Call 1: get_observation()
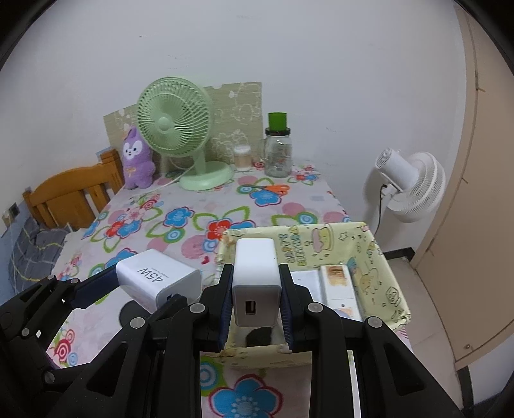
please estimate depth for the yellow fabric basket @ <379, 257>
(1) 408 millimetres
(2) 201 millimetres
2
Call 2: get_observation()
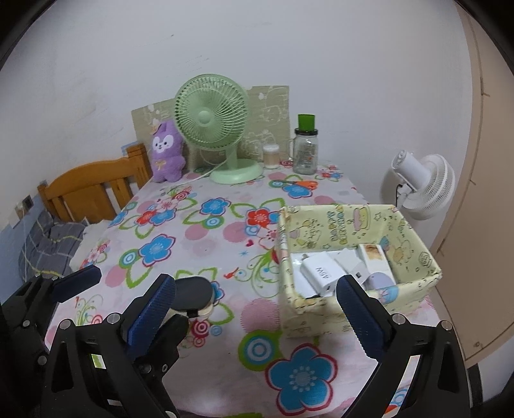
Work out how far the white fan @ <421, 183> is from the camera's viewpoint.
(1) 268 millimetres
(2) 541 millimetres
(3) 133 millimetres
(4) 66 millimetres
2
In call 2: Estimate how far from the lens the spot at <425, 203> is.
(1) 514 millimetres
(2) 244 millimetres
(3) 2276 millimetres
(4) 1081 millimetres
1
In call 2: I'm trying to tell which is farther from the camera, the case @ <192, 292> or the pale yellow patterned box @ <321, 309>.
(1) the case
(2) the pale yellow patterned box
1
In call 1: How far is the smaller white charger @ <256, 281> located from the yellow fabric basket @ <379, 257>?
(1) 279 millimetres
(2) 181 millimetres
2
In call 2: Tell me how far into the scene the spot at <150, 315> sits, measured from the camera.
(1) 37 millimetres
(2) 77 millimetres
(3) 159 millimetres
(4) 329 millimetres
2
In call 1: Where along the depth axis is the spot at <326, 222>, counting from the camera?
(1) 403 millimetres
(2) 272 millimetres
1
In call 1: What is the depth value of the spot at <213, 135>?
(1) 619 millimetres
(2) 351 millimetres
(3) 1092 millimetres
1
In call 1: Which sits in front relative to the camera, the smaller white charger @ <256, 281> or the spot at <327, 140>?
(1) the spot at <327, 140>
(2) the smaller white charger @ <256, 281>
2
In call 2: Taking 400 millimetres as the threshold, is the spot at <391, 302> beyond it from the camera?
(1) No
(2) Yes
1
